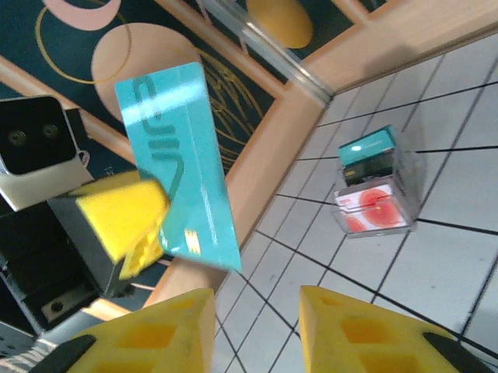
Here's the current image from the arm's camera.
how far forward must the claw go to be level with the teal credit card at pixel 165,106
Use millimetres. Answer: 56 millimetres
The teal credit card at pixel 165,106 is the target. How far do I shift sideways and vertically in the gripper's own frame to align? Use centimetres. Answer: Left: 3.6 centimetres; up: 4.7 centimetres
